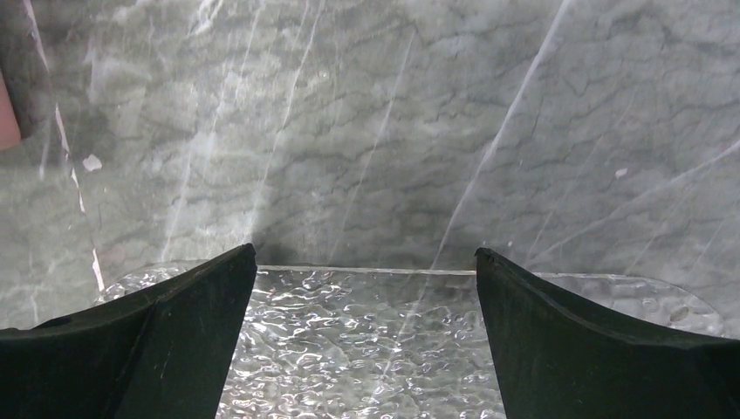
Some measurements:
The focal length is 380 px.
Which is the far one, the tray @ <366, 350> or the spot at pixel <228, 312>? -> tray @ <366, 350>
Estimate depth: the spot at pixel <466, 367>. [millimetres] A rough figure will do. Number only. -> 168
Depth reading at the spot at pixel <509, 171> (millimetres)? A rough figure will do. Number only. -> 142
